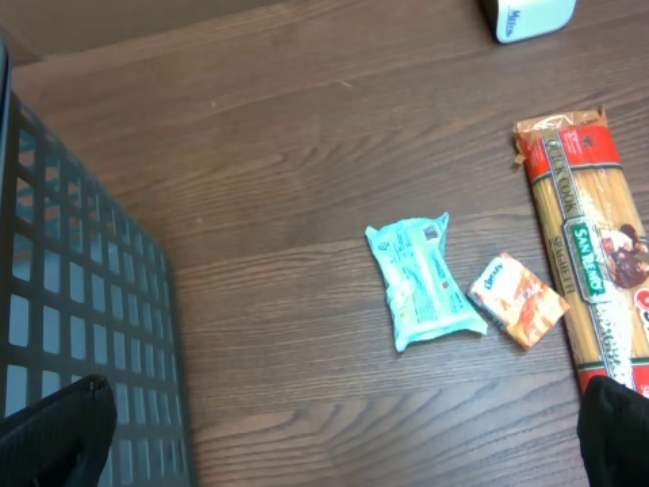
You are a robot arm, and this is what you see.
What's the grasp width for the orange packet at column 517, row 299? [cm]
approximately 7.3 centimeters
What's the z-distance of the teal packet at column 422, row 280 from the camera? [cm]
approximately 40.6 centimeters
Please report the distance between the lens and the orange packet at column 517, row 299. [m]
approximately 0.386 meters
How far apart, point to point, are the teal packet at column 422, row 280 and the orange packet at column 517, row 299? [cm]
approximately 8.4 centimeters
